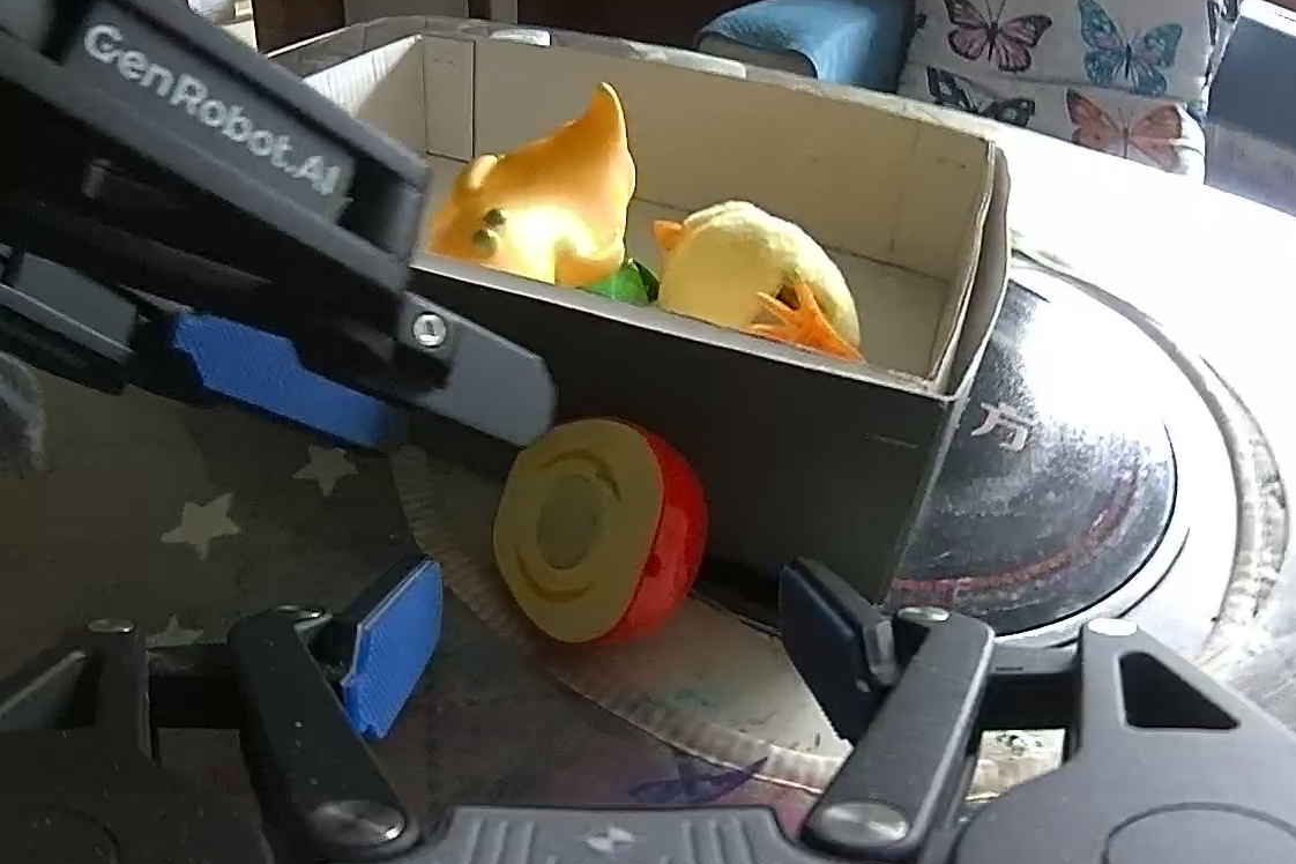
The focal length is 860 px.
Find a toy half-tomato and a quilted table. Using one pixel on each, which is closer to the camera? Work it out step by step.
Toy half-tomato: pixel (600, 530), depth: about 19.2 cm
Quilted table: pixel (68, 559), depth: about 21.3 cm
Comparison: 19.2 < 21.3
Closer: toy half-tomato
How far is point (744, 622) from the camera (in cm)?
21.0
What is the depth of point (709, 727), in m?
0.184
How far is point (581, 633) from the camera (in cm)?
18.9
